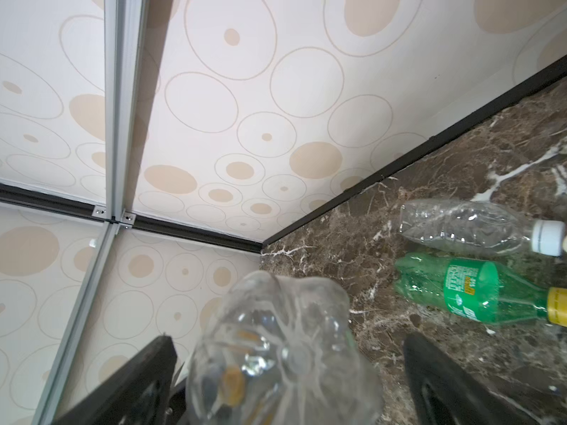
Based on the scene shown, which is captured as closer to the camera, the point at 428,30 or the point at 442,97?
the point at 428,30

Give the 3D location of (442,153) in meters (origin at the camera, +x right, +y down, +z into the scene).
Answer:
(0.242, -0.084, 0.354)

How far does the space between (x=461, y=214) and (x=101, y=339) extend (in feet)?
2.41

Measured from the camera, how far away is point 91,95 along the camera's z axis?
344mm

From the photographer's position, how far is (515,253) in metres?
0.26

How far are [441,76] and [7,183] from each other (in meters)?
0.86

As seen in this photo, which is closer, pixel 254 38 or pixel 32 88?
pixel 254 38

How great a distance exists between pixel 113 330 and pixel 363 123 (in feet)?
2.26

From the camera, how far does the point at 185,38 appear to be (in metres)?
0.28

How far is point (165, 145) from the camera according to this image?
43.5 cm

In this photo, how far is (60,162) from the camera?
473 mm

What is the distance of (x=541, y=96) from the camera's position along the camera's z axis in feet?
0.89

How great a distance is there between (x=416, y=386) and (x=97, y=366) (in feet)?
2.27

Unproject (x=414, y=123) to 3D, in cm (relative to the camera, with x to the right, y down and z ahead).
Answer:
(21.5, -13.6, 38.4)

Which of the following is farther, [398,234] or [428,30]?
[398,234]

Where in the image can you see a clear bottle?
(465, 227)

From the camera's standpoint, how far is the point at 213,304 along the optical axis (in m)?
0.71

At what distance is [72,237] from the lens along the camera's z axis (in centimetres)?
58.4
